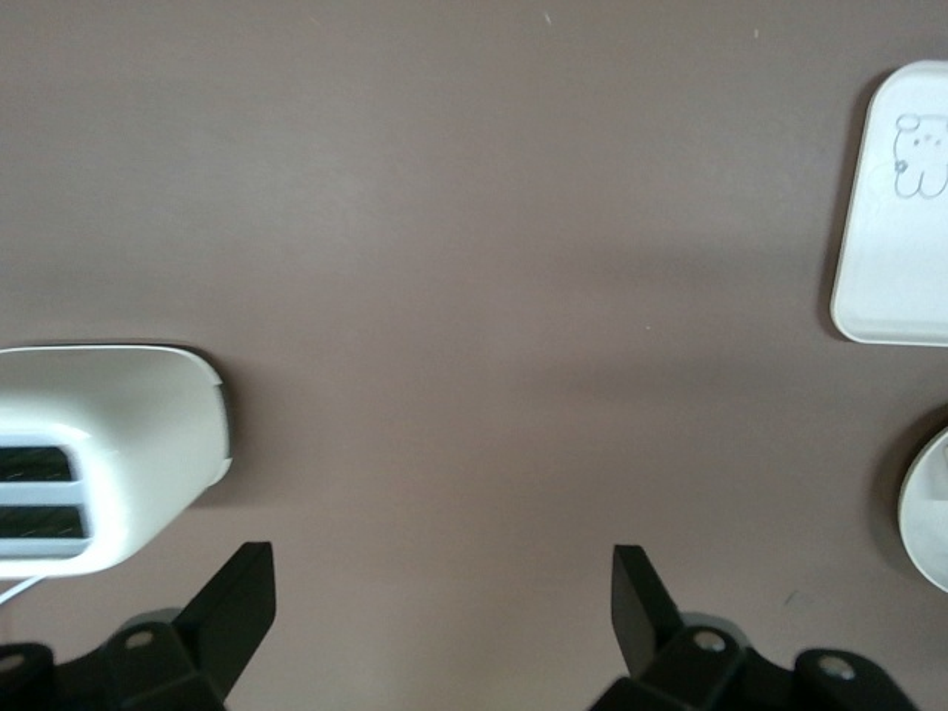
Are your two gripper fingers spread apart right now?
Yes, they're apart.

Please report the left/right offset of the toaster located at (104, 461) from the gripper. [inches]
9.0in left

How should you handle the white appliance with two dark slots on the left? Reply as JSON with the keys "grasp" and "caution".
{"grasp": "hold it gently by the outer sides of its body", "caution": "keep the fingers out of the slots and avoid pulling on the cord"}

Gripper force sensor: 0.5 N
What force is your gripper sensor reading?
0.5 N

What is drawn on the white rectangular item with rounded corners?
A cute cartoon animal outline

